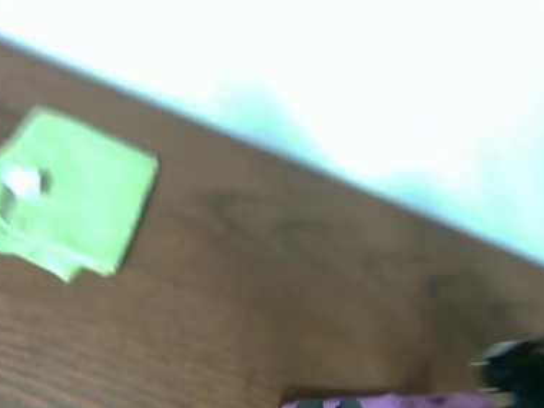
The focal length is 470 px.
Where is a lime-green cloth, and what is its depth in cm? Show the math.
Pixel: (66, 228)
Edges: (29, 260), (82, 122)
Span in pixels = √((82 − 29)² + (260 − 122)²) = 148 px
Actual span ≈ 14.9 cm
Depth = focal length × actual span / span in pixels = 470 × 14.9 / 148 = 47.3 cm
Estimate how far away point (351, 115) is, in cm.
54.6
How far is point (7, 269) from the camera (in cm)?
42.3
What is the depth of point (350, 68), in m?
0.50
